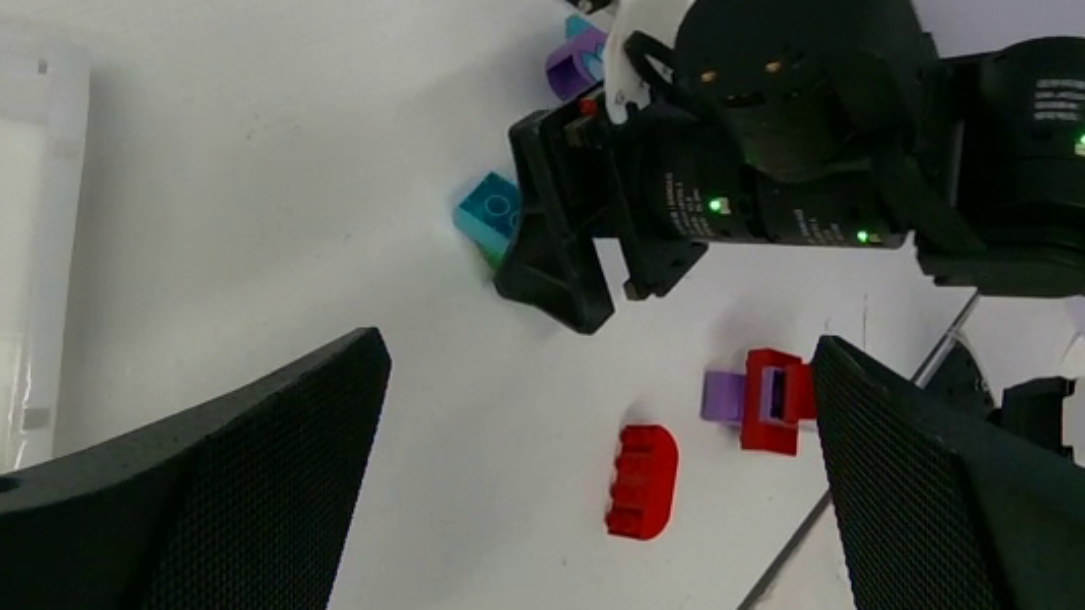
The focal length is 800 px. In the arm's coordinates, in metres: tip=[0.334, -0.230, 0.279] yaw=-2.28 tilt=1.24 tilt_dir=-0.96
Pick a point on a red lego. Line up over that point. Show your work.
Red lego: pixel (645, 482)
Spot straight below the gripper: (269, 417)
Offset right in the picture: about 0.197 m
Offset up in the picture: about -0.025 m
Picture right, in the arm's axes = (cos(yaw), sin(yaw)) = (cos(-2.28), sin(-2.28)) = (-0.651, -0.759)
Picture up, in the arm's axes = (-sin(yaw), cos(yaw)) = (0.759, -0.651)
Move = offset right * picture right + offset up * picture up = 0.197 * (-0.651, -0.759) + (-0.025) * (0.759, -0.651) = (-0.147, -0.133) m
Goal = tip + move = (0.334, -0.230) + (-0.147, -0.133) = (0.187, -0.363) m
Length of the move = sqrt((-0.147)^2 + (-0.133)^2) = 0.198 m
Lined up before moving (within 0.02 m)? 0.198 >= 0.02, so no
